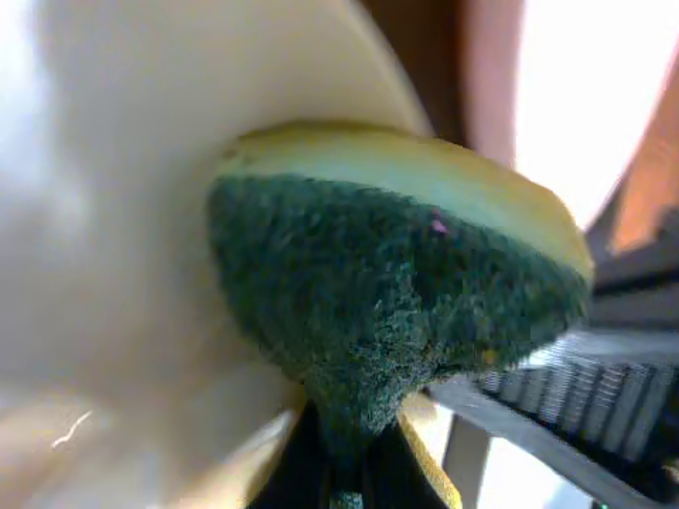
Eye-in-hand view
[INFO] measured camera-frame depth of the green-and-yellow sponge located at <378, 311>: 7.0 cm.
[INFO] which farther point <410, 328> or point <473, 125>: Point <473, 125>.
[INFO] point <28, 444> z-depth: 6.9 cm.
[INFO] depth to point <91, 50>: 6.1 cm.
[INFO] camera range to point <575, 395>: 10.9 cm.
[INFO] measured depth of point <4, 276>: 6.2 cm.
